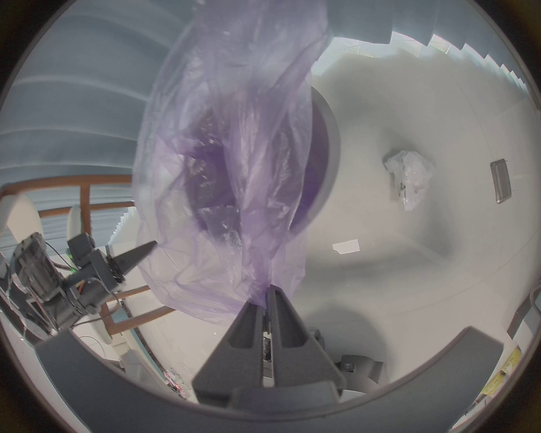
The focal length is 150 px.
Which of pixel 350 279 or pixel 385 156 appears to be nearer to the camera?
pixel 385 156

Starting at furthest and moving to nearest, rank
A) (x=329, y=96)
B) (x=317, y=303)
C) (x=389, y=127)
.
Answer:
1. (x=317, y=303)
2. (x=329, y=96)
3. (x=389, y=127)

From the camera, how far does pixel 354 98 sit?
0.270 metres

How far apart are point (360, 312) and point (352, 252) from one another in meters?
0.179

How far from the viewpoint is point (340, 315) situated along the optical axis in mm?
337

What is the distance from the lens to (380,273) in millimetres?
289

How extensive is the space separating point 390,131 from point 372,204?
0.600 ft

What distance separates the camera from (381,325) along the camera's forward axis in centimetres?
28.2

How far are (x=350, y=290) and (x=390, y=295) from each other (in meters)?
0.110

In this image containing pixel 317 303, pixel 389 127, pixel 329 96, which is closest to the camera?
pixel 389 127

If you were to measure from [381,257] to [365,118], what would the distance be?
0.335 metres

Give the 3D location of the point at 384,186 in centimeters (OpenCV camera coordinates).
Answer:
(26.1, -6.8, 27.4)

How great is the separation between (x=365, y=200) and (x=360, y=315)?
1.024 feet

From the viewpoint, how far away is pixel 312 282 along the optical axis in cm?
37.0

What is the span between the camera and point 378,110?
0.252 meters

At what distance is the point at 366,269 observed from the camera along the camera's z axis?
30.5 centimetres

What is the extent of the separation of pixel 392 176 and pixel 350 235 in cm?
17.0

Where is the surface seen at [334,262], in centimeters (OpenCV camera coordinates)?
(16.4, 11.5, 34.1)

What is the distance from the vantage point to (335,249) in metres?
0.338

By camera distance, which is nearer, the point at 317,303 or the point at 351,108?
the point at 351,108

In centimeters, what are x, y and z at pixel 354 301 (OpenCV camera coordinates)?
(22.5, 22.7, 32.0)

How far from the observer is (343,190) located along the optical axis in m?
0.318

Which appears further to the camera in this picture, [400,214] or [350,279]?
[350,279]
